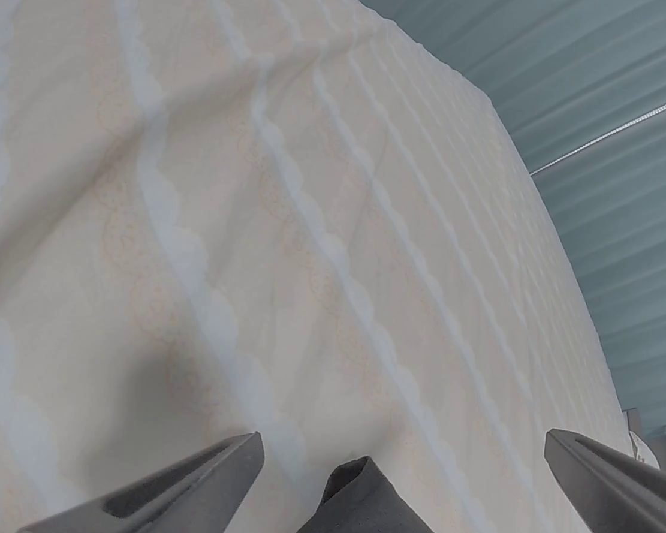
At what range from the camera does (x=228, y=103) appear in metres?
0.166

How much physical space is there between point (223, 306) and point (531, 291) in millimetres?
431

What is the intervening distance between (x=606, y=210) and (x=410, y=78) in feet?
3.574

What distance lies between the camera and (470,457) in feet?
0.588

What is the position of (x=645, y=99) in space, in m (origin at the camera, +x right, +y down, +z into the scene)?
(1.115, -0.670, 0.709)

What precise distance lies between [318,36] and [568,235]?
49.36 inches

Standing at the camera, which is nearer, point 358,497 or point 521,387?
point 358,497

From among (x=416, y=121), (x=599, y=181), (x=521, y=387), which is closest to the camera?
(x=521, y=387)

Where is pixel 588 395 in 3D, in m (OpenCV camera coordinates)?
(0.514, 0.265, 0.465)

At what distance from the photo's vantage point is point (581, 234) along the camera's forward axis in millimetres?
1008

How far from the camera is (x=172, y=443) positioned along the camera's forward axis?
0.094 metres

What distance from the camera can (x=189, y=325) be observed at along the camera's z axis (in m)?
0.115

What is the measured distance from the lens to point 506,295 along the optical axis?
323 millimetres

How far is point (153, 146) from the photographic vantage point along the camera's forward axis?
0.130 metres

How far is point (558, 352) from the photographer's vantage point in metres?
0.402

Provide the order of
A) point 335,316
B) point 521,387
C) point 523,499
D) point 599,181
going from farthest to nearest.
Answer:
1. point 599,181
2. point 521,387
3. point 523,499
4. point 335,316

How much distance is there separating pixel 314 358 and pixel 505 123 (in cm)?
135.5

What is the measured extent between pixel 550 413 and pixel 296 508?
35.0cm

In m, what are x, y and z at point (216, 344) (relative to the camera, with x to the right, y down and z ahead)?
(-0.046, 0.029, 0.119)

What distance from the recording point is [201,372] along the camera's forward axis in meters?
0.111

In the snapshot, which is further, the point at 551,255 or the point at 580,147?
the point at 580,147

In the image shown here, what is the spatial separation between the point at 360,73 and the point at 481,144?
13.99 inches

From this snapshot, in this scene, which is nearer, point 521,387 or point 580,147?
point 521,387
